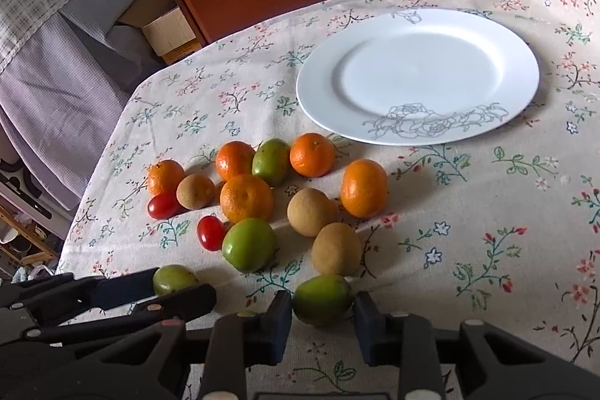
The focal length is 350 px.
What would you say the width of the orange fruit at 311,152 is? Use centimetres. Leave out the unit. 3.0
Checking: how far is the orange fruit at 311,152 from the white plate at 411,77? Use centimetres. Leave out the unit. 11.6
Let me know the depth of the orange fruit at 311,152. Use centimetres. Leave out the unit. 21.6
